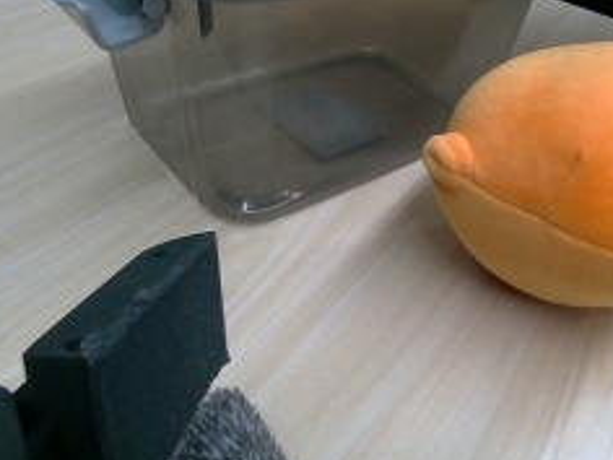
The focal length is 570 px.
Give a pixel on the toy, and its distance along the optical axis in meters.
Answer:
[585,178], 0.192 meters

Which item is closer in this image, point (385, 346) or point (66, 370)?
point (66, 370)

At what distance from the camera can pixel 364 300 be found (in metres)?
0.255

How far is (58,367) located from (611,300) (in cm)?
20.2

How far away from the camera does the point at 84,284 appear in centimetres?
25.8

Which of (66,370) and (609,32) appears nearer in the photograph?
(66,370)

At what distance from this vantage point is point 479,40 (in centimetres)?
29.1

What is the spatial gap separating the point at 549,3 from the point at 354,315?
1.455 ft

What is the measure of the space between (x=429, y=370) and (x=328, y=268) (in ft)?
0.226

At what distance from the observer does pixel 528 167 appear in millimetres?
203

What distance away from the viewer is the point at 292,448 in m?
0.206

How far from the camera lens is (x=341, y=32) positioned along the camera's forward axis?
234mm

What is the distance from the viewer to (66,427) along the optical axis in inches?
2.66

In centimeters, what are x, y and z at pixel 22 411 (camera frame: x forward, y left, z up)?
(6.8, 3.1, -2.0)

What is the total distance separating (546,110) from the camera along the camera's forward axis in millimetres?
203

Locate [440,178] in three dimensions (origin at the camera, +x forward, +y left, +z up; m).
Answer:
(0.223, -0.054, 0.021)

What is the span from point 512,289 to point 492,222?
0.058 m

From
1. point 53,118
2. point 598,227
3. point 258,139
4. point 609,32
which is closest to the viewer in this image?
point 598,227
